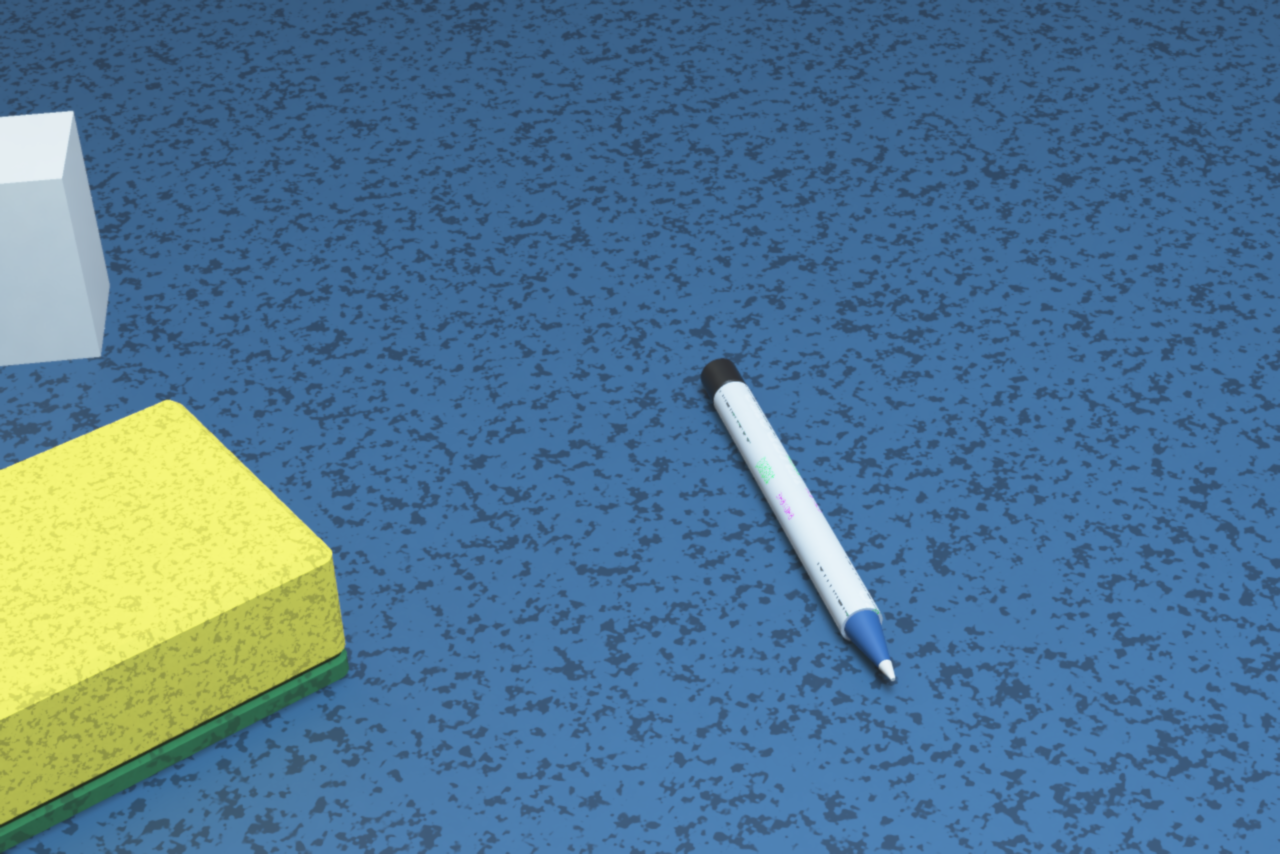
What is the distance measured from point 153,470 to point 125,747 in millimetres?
63

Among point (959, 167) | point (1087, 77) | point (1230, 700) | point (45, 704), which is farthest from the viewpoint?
point (1087, 77)

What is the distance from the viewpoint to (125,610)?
426 mm

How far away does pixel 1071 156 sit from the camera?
621mm

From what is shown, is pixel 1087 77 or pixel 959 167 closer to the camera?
pixel 959 167

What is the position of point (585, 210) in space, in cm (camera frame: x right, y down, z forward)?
(-1.5, -6.0, 60.5)

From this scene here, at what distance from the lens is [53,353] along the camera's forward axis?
553 millimetres

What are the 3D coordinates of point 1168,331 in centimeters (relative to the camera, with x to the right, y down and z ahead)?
(13.3, -2.4, 55.1)

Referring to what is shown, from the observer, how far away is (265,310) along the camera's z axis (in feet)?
1.871

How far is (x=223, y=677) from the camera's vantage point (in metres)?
0.437

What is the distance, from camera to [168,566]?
1.432 ft

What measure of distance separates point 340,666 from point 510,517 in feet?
0.204

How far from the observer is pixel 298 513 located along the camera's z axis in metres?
0.503

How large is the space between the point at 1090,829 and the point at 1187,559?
3.35 inches

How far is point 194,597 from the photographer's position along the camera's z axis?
429 mm

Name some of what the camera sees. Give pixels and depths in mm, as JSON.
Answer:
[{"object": "pen", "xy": [797, 512], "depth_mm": 484}]

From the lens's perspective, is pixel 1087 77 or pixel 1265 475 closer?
pixel 1265 475

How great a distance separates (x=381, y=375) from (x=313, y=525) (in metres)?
0.059
